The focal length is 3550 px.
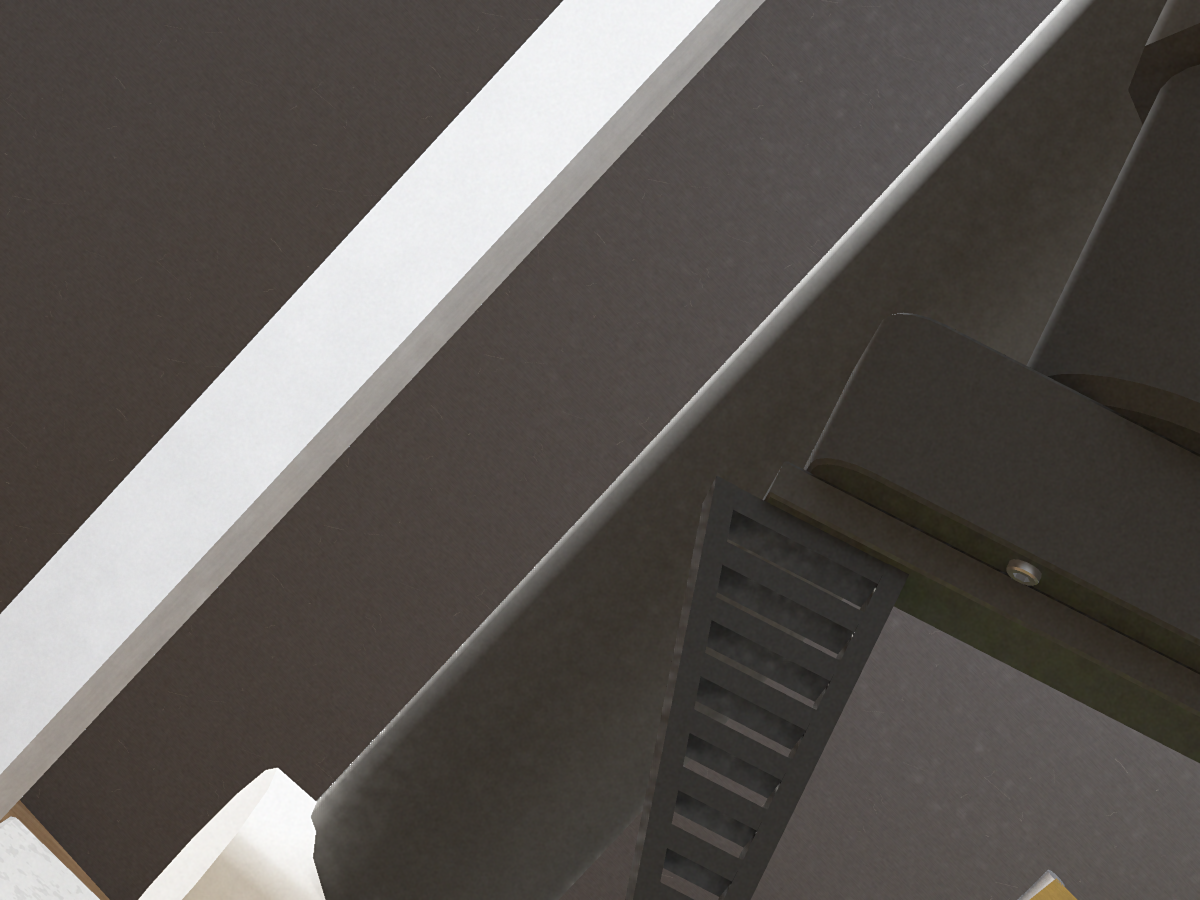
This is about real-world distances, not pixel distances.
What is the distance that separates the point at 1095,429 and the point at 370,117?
272.4 cm

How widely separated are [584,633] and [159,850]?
93.21 inches

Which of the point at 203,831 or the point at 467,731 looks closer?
the point at 467,731

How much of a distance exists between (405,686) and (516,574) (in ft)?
0.478

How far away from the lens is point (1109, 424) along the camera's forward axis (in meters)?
0.503

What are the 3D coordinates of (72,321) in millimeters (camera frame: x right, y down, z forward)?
(-487, -119, 3276)

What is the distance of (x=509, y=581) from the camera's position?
3162mm

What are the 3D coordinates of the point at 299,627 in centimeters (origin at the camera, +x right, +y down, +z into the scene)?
(-27.2, 16.1, 321.6)

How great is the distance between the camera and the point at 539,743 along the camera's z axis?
94.4 centimetres

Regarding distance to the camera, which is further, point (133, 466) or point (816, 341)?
point (133, 466)

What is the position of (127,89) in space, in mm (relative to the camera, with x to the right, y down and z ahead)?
(-434, -331, 3261)

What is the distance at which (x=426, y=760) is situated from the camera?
3.125 feet

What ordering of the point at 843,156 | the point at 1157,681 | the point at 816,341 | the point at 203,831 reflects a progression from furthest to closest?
the point at 843,156 > the point at 203,831 > the point at 816,341 > the point at 1157,681

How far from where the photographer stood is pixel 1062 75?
0.930 m

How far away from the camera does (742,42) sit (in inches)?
122.14

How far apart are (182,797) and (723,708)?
278.5cm

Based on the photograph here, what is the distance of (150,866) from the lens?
3257 millimetres

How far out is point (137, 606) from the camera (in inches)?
77.07

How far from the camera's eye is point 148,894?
1010mm

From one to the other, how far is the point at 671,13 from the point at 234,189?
140.9 centimetres

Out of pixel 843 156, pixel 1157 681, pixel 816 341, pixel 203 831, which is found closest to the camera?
pixel 1157 681

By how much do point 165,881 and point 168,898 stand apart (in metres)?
0.036

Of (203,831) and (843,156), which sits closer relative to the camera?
(203,831)
